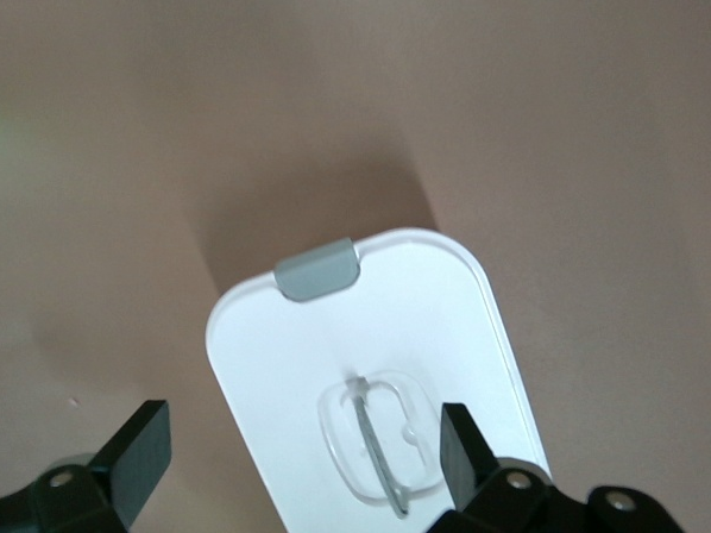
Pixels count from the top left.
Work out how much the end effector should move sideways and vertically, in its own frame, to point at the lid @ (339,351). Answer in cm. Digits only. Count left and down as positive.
[-1.4, 3.4]
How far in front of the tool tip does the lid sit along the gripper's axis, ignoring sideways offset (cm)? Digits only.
20.1
